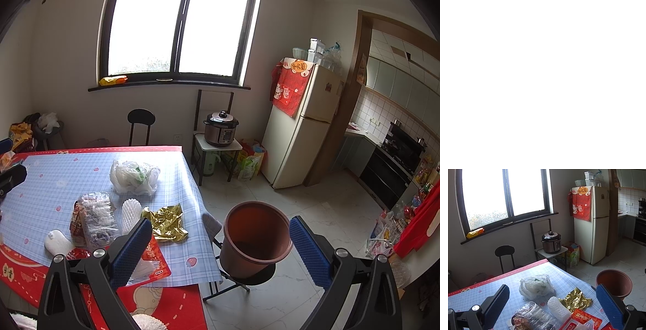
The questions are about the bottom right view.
Guess how far the blue checked tablecloth seen at (470, 299) is from the lens. A rough figure will do.
0.5 m
Which is further off, the fridge seen at (596, 225) or the white plastic bag seen at (536, 285)?
The fridge
Of the pressure cooker seen at (551, 242) and the spot at pixel (571, 223), which has the smaller depth?
The pressure cooker seen at (551, 242)
How much greater is the camera distance to the spot at pixel (561, 187) than to the gold foil wrapper seen at (576, 300)? A rough figure will do.
1.2 m
Let me know the depth of the black chair seen at (504, 252). A rough figure will do.
1.2 m
i need the depth for the spot at pixel (524, 260)
A rough figure will do.
1.8 m
